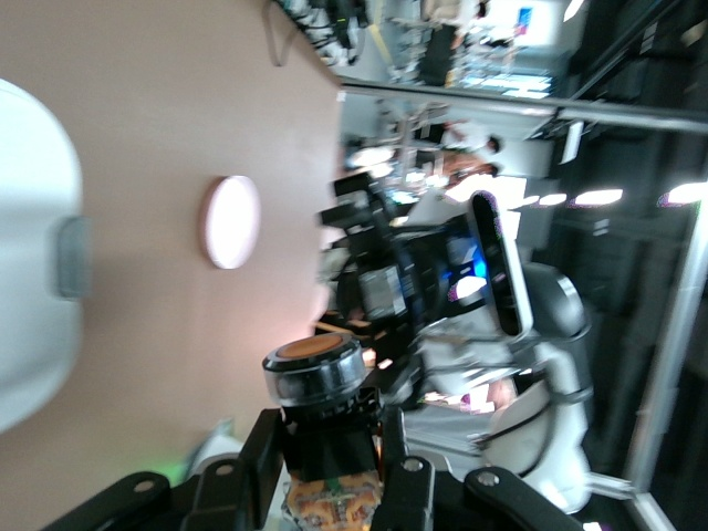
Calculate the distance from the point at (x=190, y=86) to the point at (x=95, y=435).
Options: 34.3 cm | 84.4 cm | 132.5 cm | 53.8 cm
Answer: 53.8 cm
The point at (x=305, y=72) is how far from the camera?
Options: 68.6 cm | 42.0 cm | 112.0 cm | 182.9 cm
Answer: 112.0 cm
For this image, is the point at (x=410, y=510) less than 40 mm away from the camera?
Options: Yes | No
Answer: No
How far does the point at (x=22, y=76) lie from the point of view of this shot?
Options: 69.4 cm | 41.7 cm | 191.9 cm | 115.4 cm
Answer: 41.7 cm
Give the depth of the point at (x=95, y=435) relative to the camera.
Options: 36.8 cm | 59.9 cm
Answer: 59.9 cm
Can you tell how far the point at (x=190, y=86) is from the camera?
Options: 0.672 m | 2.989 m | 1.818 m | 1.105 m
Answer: 0.672 m
